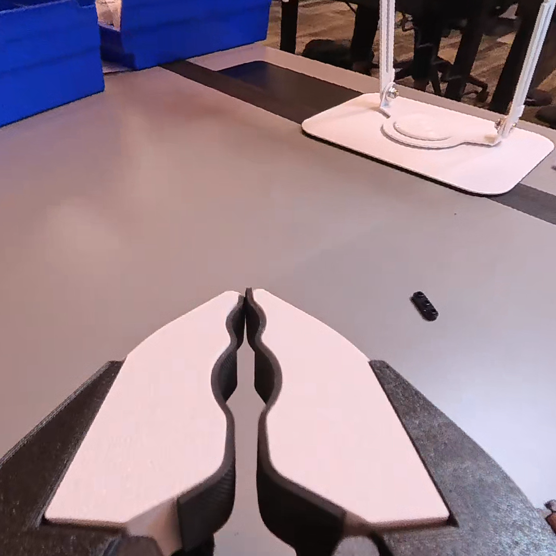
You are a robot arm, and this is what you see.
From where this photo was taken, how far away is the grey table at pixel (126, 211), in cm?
About 35.0 centimeters.
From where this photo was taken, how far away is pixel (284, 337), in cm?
About 10.4 centimeters.
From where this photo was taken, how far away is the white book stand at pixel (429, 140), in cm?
About 45.7 centimeters.
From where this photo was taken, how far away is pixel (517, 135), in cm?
About 48.1 centimeters.
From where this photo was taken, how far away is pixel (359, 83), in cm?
About 62.1 centimeters.
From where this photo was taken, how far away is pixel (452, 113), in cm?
About 52.6 centimeters.
